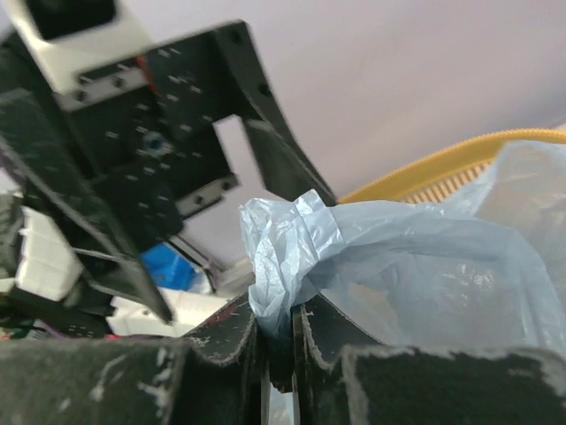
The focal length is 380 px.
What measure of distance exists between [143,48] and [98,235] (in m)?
0.110

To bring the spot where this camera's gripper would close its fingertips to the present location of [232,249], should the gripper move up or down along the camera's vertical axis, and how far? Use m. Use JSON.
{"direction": "down", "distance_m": 0.060}

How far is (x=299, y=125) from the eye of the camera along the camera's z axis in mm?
656

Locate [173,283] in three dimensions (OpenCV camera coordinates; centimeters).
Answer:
(-24.7, 16.2, 87.1)

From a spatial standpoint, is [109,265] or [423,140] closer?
[109,265]

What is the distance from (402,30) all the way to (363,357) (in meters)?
0.612

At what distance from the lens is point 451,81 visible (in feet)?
1.982

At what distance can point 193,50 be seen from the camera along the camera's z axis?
0.694ft

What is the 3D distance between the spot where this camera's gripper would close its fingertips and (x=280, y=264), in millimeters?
46

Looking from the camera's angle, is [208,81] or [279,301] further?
[208,81]

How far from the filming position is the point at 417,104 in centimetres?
63.1

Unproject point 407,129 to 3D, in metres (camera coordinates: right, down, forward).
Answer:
(0.217, -0.144, 0.661)

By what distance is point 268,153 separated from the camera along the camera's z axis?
213mm

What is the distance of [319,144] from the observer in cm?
68.3

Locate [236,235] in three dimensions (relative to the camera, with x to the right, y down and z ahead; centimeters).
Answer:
(-9.9, 4.8, 82.4)

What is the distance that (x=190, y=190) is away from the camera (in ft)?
0.783

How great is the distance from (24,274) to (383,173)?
581mm

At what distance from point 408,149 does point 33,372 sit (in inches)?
28.10

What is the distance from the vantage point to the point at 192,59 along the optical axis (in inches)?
8.35

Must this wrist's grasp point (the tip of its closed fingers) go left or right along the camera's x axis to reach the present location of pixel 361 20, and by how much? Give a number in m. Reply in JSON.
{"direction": "right", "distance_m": 0.112}

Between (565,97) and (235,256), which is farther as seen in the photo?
(235,256)

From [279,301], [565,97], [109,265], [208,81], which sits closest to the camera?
[279,301]

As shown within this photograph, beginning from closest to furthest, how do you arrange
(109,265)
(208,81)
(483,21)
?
(109,265) → (208,81) → (483,21)

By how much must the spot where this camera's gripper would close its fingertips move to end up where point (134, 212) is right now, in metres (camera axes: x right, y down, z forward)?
(-0.082, -0.021, 0.066)

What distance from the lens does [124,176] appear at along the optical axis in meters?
0.208

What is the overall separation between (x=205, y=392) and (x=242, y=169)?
2.267 ft
